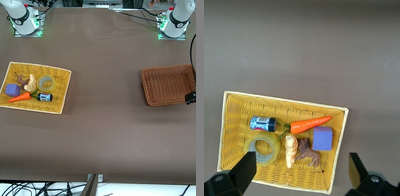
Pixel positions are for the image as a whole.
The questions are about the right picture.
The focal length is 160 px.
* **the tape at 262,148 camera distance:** 0.58 meters
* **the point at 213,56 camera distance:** 0.57 meters
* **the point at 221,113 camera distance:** 0.59 meters
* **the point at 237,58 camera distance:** 0.56 meters
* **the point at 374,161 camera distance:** 0.55 meters
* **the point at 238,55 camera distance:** 0.56 meters
